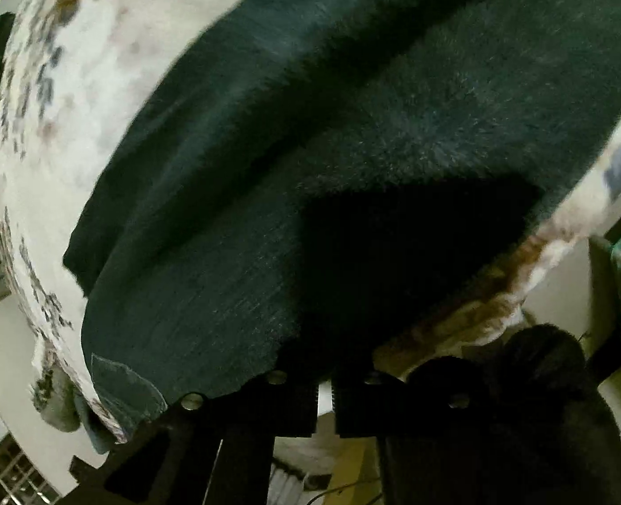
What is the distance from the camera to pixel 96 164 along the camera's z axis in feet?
0.60

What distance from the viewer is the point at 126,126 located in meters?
0.16

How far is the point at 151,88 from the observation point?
0.470 ft

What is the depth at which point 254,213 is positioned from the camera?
0.429ft

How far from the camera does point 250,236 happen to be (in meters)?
0.13

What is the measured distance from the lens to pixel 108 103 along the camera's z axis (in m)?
0.16

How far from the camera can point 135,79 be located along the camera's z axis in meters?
0.14

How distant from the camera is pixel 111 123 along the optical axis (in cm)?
16.3
